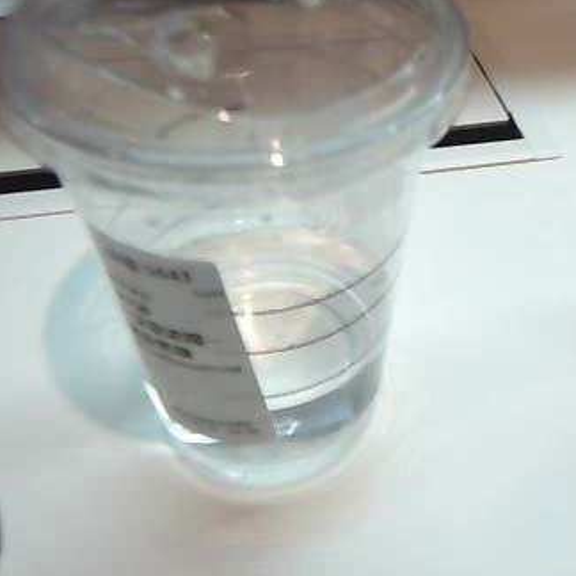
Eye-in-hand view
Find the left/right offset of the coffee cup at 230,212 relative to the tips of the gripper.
1.9 cm left.
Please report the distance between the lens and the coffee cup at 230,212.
14.4 cm.
